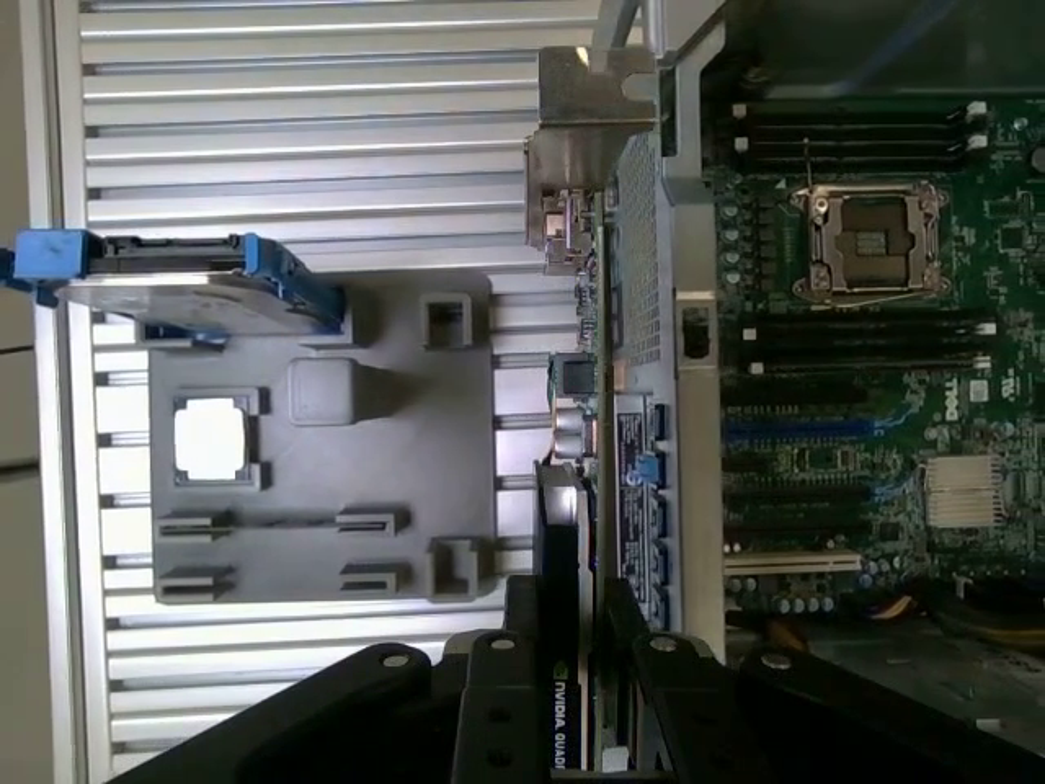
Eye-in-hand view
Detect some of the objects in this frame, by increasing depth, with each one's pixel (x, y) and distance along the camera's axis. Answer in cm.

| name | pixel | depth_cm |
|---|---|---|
| gray plastic block | [183, 583] | 38.4 |
| gray plastic block | [446, 320] | 39.2 |
| gray plastic block | [360, 327] | 39.6 |
| green motherboard | [882, 265] | 39.8 |
| gray plastic block | [377, 461] | 41.0 |

